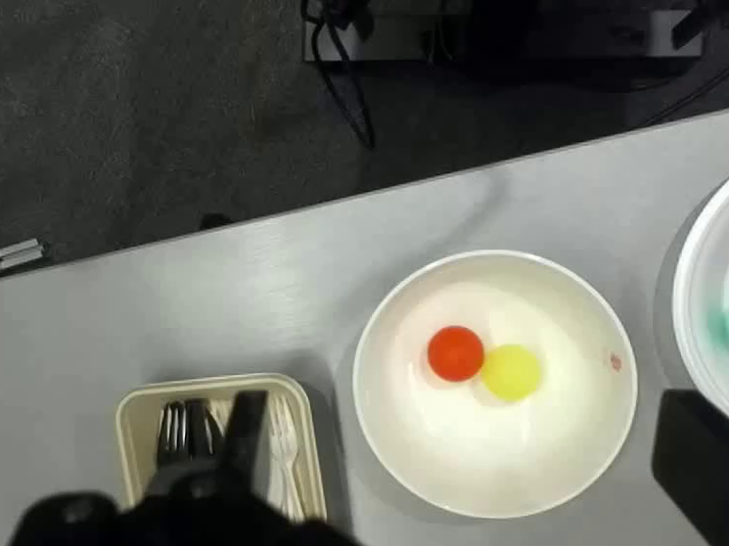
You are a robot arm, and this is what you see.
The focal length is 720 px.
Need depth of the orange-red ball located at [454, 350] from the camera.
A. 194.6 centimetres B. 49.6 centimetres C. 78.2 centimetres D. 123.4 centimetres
B
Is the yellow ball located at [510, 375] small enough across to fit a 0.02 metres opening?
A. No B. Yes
A
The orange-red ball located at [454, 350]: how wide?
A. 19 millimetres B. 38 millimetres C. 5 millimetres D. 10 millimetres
B
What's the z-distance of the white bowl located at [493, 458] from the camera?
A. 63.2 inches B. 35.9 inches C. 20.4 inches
C
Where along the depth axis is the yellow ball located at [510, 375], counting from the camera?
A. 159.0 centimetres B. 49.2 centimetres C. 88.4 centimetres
B
